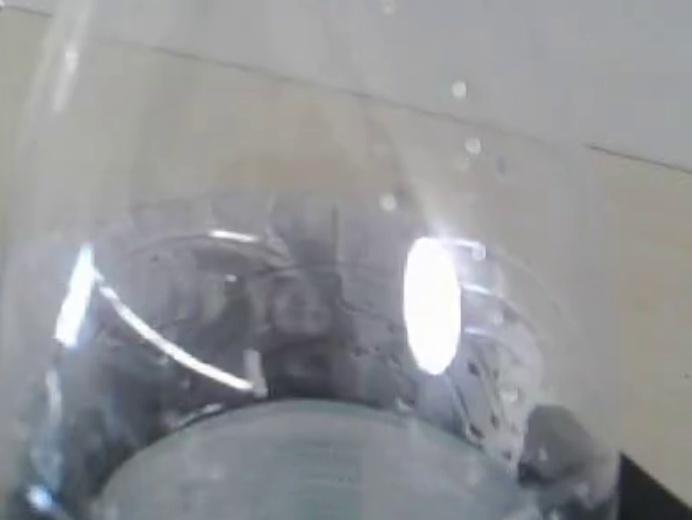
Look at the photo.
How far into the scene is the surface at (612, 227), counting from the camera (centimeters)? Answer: 55.3 centimeters from the camera.
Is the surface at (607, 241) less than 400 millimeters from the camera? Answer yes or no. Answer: No.
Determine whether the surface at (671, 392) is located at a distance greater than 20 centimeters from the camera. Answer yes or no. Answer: Yes.
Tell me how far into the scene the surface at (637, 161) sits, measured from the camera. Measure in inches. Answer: Depth: 22.6 inches.
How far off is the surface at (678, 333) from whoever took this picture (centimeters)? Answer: It's 50.6 centimeters away.
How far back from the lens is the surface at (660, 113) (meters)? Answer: About 0.519 meters.
